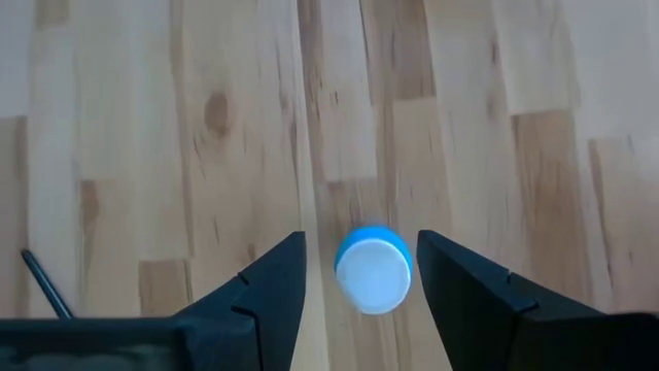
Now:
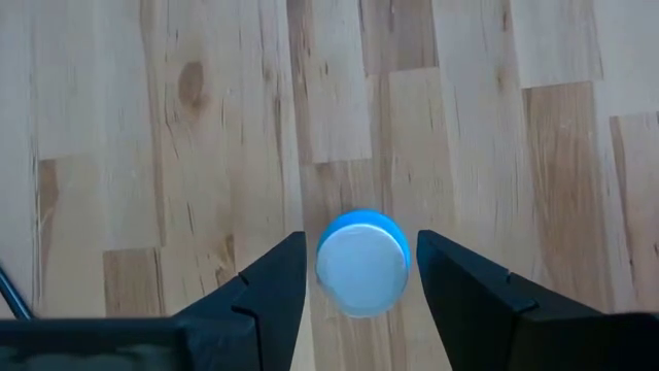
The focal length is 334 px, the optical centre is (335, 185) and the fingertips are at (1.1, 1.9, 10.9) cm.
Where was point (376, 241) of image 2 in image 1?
[384, 253]
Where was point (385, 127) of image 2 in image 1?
[389, 149]
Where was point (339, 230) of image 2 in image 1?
[351, 244]
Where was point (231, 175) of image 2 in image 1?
[252, 194]
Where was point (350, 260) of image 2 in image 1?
[366, 268]
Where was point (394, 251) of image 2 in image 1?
[400, 261]
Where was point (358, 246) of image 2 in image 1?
[373, 257]
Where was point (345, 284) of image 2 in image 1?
[358, 288]
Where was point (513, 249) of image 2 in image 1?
[504, 255]
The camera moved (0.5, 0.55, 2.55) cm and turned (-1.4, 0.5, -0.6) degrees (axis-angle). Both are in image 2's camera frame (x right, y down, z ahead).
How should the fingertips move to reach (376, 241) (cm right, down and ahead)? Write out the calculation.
In image 1: (384, 253)
Lens distortion: small
Without the rotation = (384, 253) rotated by (1.4, -0.5, 0.6) degrees = (380, 245)
Parallax in x = 380 − 376 = 4 px, too small to triangulate
Depth by eye ≈ 9.4 cm
Right of the camera = (x − centre x) × depth ÷ focal length = (376 − 335) × 9.4 ÷ 334 = 1.2 cm
Down from the camera = (y − centre y) × depth ÷ focal length = (241 − 185) × 9.4 ÷ 334 = 1.6 cm
Offset = (right, down, depth) − fingertips = (1.2, 1.6, 9.4) − (1.1, 1.9, 10.9) = (0.1, -0.3, -1.5) cm
Between the fingers? yes
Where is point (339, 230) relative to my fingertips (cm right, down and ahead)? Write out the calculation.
In image 1: (351, 244)
Lens distortion: small, but the parallax is too slight for a reliable depth
Depth by eye ≈ 9.7 cm
Right of the camera = (x − centre x) × depth ÷ focal length = (339 − 335) × 9.7 ÷ 334 = 0.1 cm
Down from the camera = (y − centre y) × depth ÷ focal length = (230 − 185) × 9.7 ÷ 334 = 1.3 cm
Offset = (right, down, depth) − fingertips = (0.1, 1.3, 9.7) − (1.1, 1.9, 10.9) = (-1.0, -0.6, -1.2) cm
Between the fingers? yes
